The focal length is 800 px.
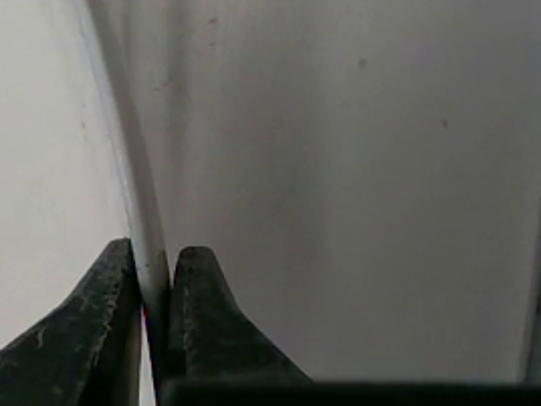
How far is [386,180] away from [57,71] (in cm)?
17.6

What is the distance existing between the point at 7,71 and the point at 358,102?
0.553ft

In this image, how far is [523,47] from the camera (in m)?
0.276

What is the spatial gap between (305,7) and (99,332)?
23.1cm

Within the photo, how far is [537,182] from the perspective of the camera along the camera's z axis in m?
0.284

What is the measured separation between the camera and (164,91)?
34.2 centimetres

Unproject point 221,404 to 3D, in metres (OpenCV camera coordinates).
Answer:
(-0.002, 0.009, 0.035)

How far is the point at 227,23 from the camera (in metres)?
0.322

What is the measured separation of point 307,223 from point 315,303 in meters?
0.034

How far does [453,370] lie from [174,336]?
23.3cm

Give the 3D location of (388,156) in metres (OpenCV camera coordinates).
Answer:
(0.044, -0.018, 0.304)

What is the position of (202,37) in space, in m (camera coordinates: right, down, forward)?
(-0.028, -0.069, 0.328)

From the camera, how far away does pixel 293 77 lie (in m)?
0.314

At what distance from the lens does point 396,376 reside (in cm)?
32.2

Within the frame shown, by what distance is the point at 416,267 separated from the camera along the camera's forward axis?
30.9 centimetres

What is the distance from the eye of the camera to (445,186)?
0.298m

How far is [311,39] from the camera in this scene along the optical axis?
1.009 feet

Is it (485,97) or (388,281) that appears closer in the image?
(485,97)

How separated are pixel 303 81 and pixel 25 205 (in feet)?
0.530
